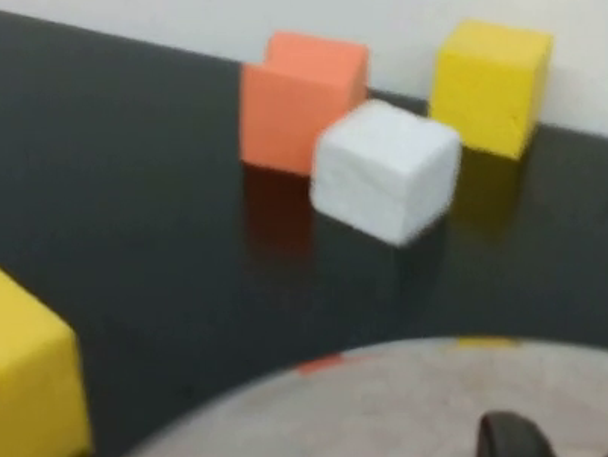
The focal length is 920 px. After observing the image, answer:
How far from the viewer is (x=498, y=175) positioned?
33.1cm

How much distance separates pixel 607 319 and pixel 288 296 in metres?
0.092

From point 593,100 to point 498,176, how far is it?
60 mm

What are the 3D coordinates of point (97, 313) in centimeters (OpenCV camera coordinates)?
(-5.6, 2.3, 25.3)

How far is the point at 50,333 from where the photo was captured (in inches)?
7.37

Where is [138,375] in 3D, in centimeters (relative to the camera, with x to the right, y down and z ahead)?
(-4.2, 3.7, 23.3)

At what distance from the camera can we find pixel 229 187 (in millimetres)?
314

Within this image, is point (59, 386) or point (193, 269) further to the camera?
point (193, 269)

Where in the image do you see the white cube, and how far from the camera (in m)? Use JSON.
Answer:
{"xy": [385, 170], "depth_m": 0.281}

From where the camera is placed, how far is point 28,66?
15.27 inches

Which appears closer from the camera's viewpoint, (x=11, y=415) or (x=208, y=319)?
(x=11, y=415)

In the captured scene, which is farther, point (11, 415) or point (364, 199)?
point (364, 199)

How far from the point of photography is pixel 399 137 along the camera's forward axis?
0.962ft

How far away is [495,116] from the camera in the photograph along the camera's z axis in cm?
33.4

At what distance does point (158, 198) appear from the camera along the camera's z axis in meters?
0.306

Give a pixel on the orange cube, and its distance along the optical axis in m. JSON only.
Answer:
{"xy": [300, 100], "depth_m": 0.308}

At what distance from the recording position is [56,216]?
0.961ft

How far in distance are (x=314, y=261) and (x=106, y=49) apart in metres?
0.181

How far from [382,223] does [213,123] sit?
97mm
